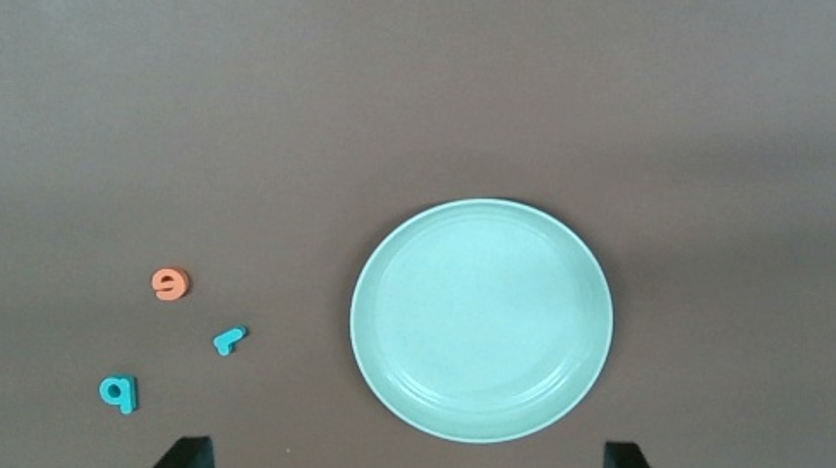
Input: how far away is the plate from the camera in this shot
A rough figure will do.
Output: It's 52 centimeters away.
Input: width check, the plate vs 40 centimeters: is it wider
Yes or no?
Output: No
